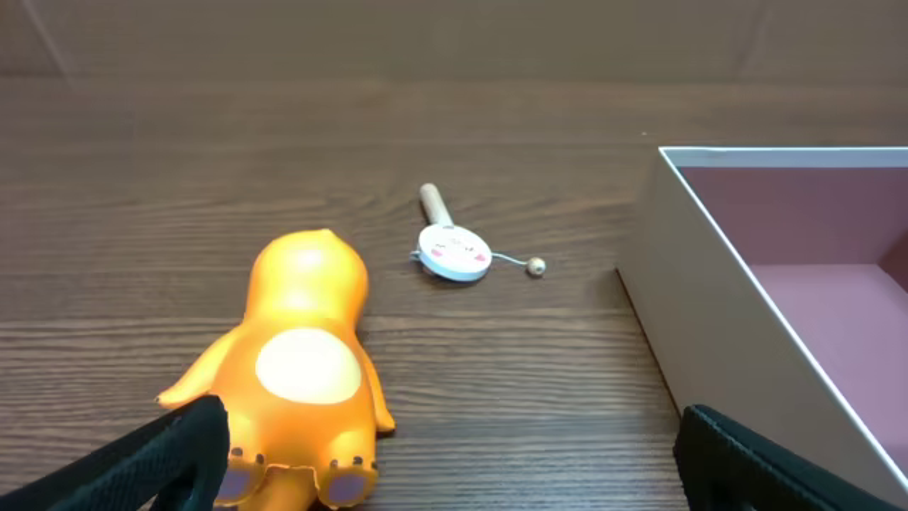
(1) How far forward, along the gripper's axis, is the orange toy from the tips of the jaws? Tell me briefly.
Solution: 0.060 m.
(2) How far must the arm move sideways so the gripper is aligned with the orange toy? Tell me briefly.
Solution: Best guess: 0.060 m to the left.
